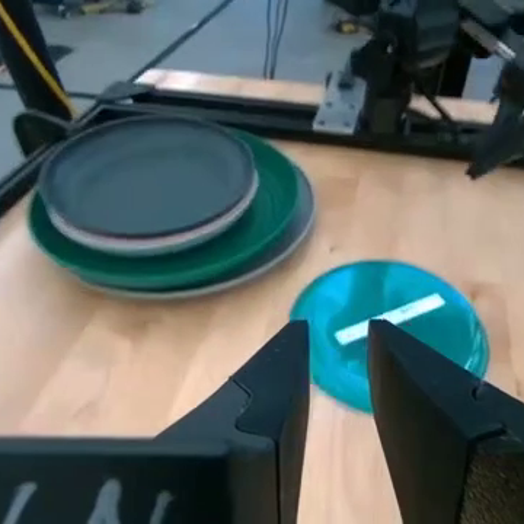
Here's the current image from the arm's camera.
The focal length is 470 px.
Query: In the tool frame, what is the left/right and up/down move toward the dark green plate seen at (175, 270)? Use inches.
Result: The sideways and vertical offset from the gripper's axis to the dark green plate seen at (175, 270) is 4.3 in to the left and 3.1 in down.
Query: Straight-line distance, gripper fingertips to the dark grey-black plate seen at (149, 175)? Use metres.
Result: I estimate 0.404 m.
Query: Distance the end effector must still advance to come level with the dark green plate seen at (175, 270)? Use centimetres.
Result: 26.6 cm.
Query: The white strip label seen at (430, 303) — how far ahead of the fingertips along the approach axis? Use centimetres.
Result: It's 26.3 cm.
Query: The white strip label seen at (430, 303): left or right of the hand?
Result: The answer is right.
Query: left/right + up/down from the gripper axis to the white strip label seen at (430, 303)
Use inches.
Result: Shift 4.0 in to the right and 4.2 in down.
